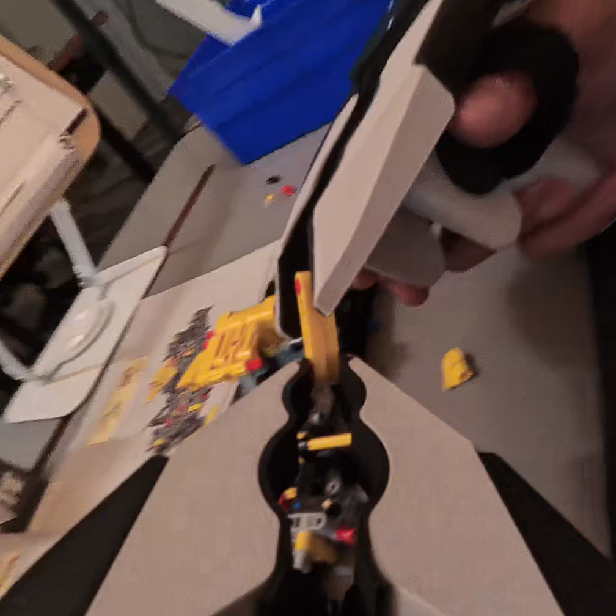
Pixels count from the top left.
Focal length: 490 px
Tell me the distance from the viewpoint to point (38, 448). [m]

The camera is 0.462 metres from point (38, 448).

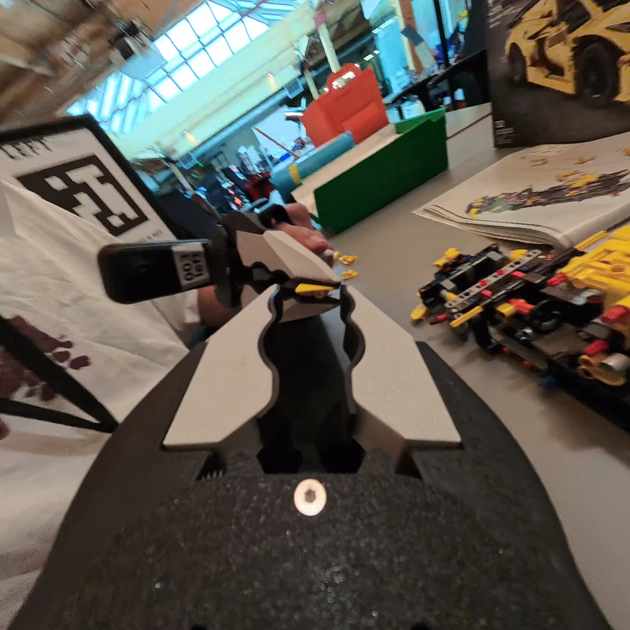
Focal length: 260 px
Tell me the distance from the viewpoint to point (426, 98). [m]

The camera is 1.362 metres from point (426, 98).

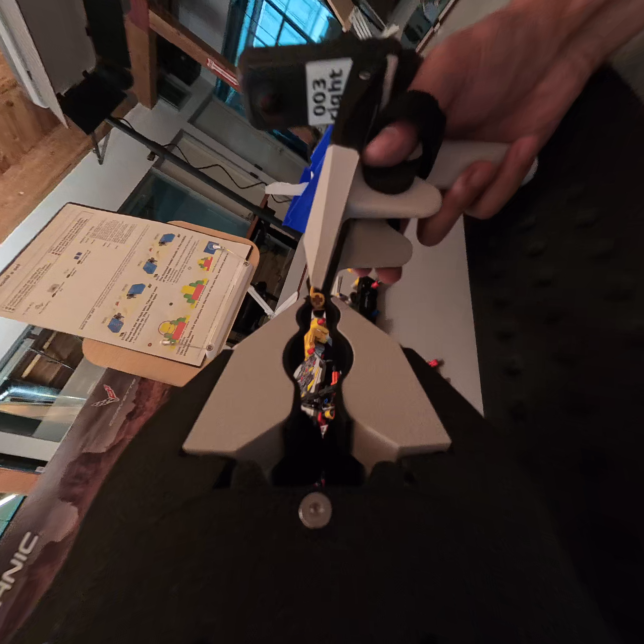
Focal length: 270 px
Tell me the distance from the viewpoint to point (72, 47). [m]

The camera is 0.599 metres from point (72, 47).

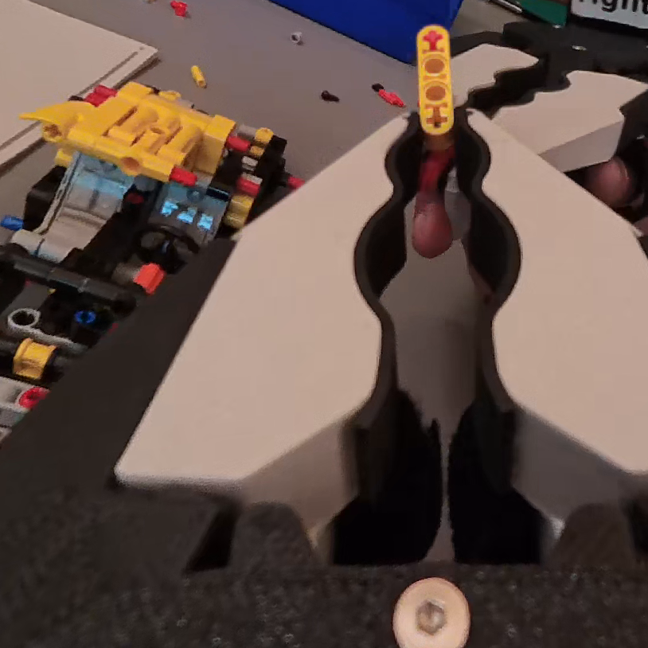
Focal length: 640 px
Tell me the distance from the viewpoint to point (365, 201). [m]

The camera is 0.101 metres from point (365, 201).

